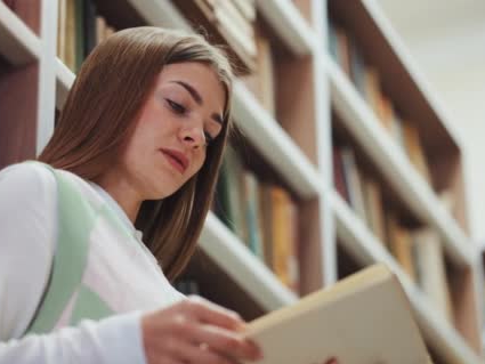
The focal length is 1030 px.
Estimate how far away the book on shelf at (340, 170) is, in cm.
280.9
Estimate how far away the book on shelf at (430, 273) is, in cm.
321.7
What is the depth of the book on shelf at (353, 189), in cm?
285.2
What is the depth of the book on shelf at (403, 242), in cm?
313.3
